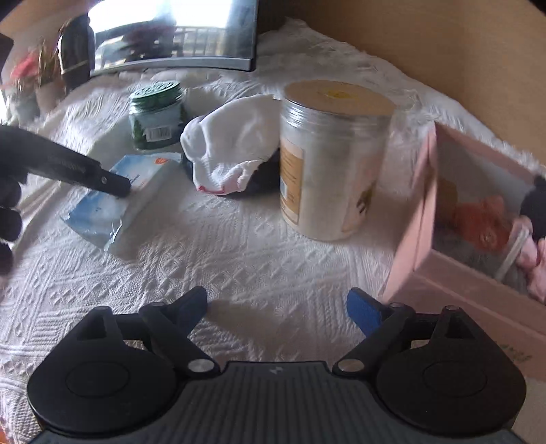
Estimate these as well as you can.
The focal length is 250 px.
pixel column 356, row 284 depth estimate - 15.8cm
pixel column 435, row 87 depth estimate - 23.8cm
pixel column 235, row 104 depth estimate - 19.4cm
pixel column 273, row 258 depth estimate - 16.8cm
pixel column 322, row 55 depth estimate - 25.8cm
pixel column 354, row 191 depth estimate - 15.3cm
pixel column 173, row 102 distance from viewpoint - 22.5cm
